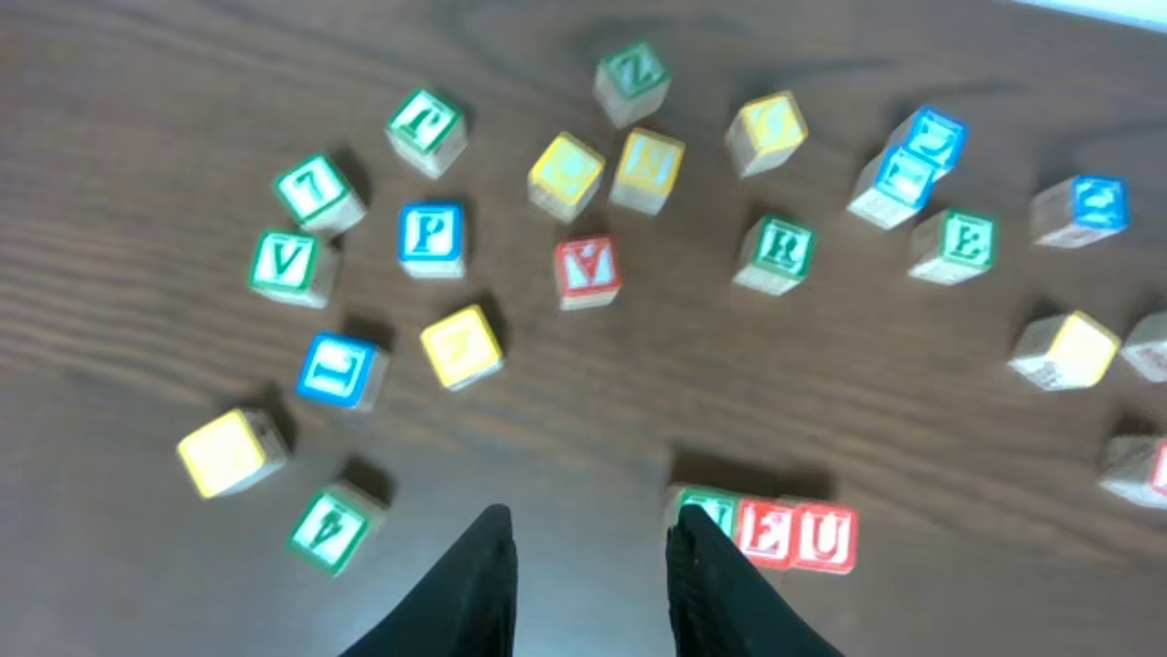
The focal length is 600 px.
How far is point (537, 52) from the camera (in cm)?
35.8
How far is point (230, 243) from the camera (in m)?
0.323
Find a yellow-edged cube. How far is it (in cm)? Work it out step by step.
Location: (650, 161)
Endpoints: (634, 209), (658, 136)
Size in pixels = sqrt((658 - 634)^2 + (209 - 136)^2) = 77 px
Real size ≈ 4.1 cm
Depth = focal length * real size / size in pixels = 600 * 4.1 / 77 = 31.9 cm
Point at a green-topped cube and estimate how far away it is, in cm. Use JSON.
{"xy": [427, 121], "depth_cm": 31.3}
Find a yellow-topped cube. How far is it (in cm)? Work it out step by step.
Location: (460, 344)
Endpoints: (446, 317), (477, 378)
Size in pixels = sqrt((477 - 446)^2 + (378 - 317)^2) = 68 px
Real size ≈ 3.4 cm
Depth = focal length * real size / size in pixels = 600 * 3.4 / 68 = 30.0 cm
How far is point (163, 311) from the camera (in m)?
0.314
